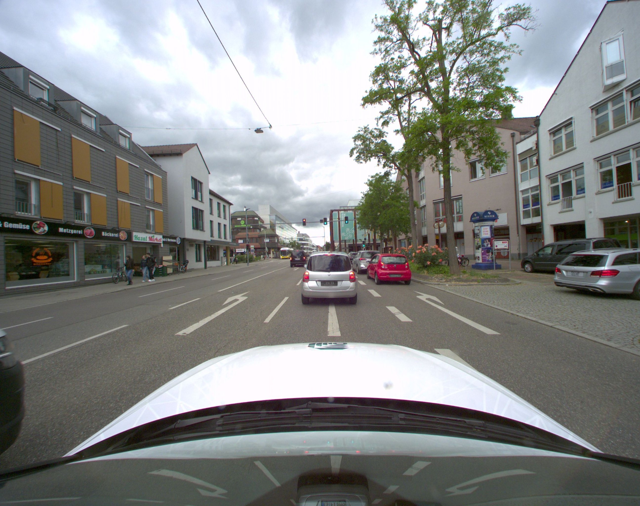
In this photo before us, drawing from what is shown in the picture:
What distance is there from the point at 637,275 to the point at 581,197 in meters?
13.3

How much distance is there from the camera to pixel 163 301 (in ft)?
26.5

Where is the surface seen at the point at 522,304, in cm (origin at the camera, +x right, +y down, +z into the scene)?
(553, 146, 670)

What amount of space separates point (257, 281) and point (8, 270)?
1041 cm

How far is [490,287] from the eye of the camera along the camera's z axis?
31.1ft

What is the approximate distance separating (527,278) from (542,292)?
4.37m

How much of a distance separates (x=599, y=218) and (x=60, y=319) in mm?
26349

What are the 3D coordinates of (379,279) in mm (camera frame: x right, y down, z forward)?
(2556, 1283, 11132)

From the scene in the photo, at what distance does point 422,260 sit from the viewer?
46.8 ft

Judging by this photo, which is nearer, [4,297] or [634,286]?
[634,286]

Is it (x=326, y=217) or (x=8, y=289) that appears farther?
(x=326, y=217)

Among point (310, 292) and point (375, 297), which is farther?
point (375, 297)

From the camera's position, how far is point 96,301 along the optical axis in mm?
8884

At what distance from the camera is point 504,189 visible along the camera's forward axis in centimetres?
2373

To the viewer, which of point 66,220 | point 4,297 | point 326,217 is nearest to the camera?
point 4,297

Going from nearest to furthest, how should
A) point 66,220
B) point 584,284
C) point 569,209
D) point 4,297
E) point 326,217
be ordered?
point 584,284
point 4,297
point 66,220
point 569,209
point 326,217

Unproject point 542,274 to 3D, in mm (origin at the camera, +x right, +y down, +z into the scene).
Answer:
(11809, 1227, 12954)

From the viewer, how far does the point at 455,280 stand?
1069 centimetres

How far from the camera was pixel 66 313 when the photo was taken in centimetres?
690

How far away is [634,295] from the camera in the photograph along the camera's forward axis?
23.0 feet

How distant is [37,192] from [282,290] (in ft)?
42.9

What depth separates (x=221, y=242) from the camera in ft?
116

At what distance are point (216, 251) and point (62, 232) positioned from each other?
2455cm
